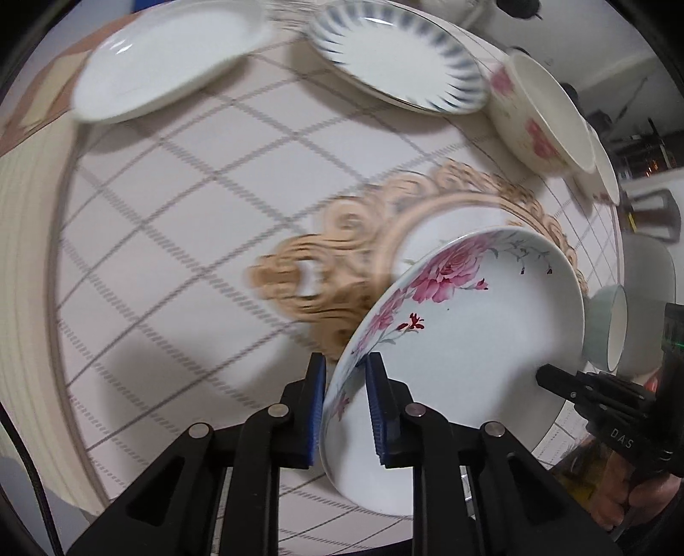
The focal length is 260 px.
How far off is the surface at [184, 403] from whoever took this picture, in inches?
6 inches.
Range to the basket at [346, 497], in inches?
Basket not found.
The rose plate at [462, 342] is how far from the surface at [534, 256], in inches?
3 inches.
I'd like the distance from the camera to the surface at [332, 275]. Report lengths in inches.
6 inches.
